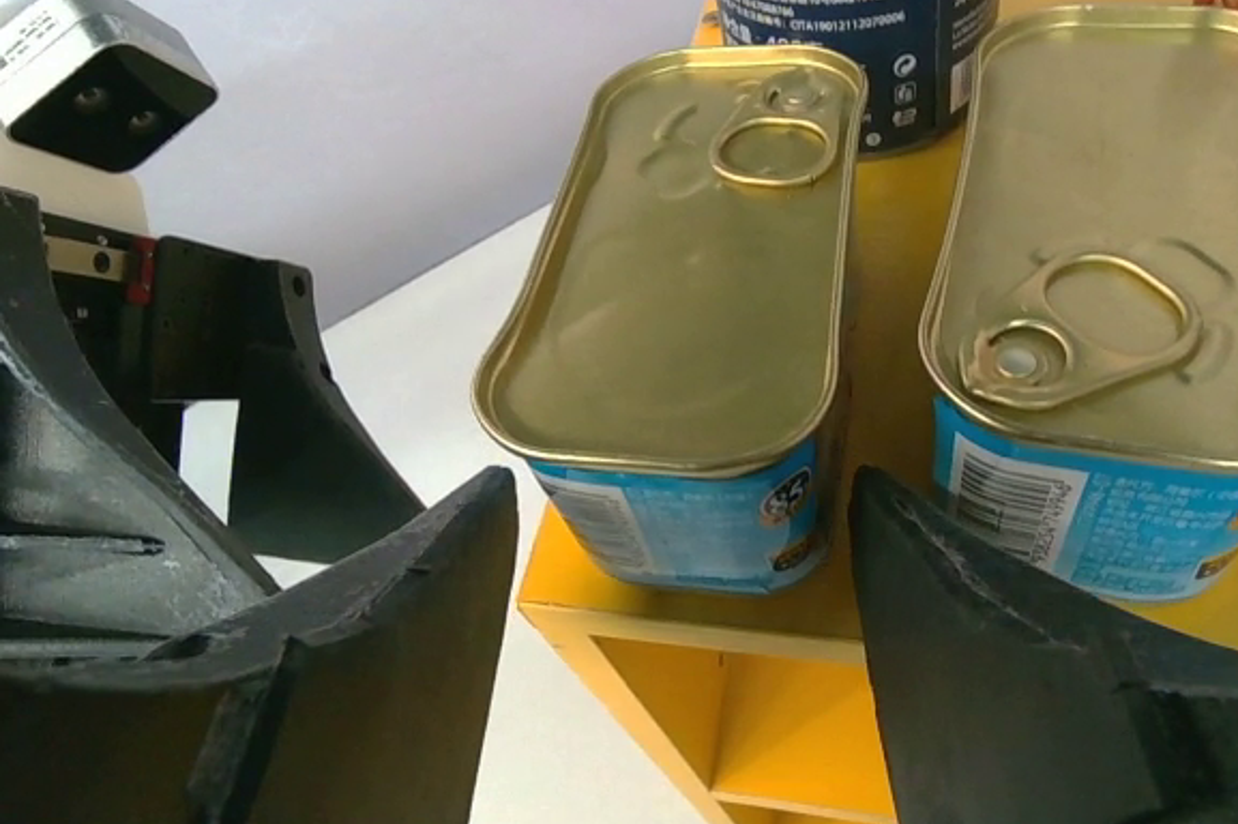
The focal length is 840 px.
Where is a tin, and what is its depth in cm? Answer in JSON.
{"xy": [1142, 346], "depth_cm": 11.6}
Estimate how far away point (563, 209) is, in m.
0.153
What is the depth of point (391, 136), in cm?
74.1
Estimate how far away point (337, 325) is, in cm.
74.6
